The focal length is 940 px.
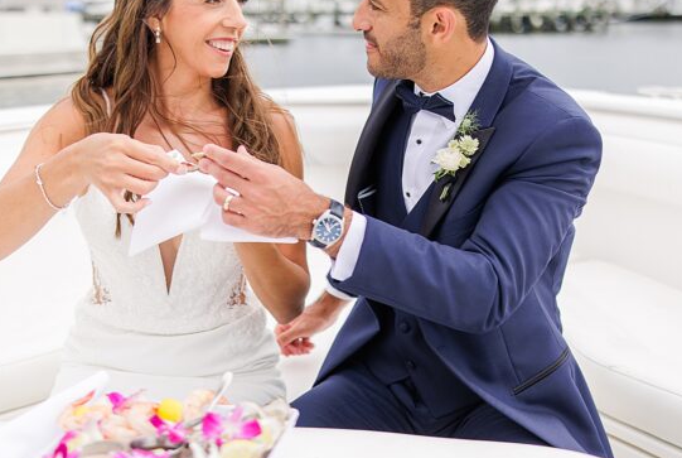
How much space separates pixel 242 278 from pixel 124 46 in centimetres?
61

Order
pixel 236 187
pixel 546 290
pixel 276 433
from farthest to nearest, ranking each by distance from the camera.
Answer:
pixel 546 290
pixel 236 187
pixel 276 433

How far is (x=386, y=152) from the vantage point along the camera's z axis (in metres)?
1.97

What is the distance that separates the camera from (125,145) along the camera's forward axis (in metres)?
1.60

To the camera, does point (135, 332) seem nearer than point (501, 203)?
No

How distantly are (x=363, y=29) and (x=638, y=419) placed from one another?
1.23 meters

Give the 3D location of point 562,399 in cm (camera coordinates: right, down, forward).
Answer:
(42, 32, 182)

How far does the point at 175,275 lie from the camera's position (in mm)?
2106

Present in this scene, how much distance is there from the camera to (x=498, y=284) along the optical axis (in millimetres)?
1633

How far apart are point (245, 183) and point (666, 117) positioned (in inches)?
87.2

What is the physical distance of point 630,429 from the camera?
96.1 inches

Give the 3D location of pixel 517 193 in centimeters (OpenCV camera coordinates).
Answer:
(32, -6, 171)

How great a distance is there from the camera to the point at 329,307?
2.06 metres

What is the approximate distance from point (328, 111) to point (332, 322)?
1705 millimetres

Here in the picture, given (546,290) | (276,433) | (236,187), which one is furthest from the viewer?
(546,290)

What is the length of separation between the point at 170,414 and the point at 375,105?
41.8 inches

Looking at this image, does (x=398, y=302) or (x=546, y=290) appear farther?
(x=546, y=290)

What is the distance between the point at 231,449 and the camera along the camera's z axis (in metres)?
1.12

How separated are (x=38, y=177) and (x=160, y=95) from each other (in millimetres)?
507

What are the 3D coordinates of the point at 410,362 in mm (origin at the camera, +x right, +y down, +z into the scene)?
(142, 274, 1954)

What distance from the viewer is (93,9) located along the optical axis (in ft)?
67.3

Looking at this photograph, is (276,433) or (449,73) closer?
(276,433)

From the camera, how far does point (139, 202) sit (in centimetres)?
161
